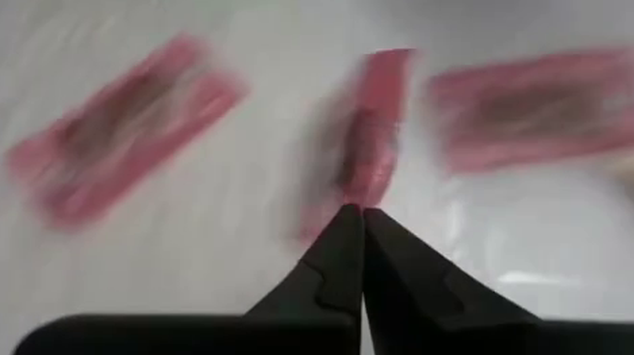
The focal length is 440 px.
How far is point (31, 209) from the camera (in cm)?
21.6
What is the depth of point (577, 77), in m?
0.229
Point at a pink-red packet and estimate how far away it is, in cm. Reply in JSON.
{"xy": [377, 96], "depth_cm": 23.2}
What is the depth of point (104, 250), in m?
0.207
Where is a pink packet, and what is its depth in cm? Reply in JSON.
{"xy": [80, 164], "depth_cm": 22.3}
